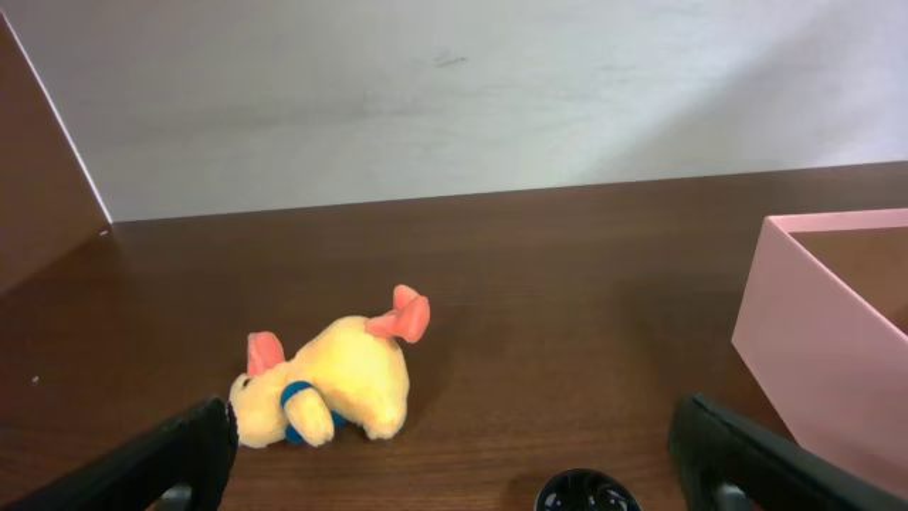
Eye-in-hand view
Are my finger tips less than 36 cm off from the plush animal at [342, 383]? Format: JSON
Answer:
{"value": true}
